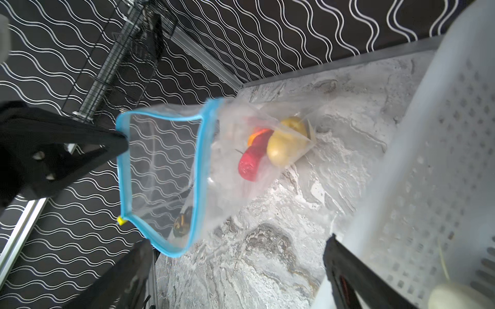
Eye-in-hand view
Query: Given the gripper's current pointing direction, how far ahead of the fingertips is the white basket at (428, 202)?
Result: around 0.038 m
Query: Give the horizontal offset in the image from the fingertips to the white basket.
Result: 0.147 m right
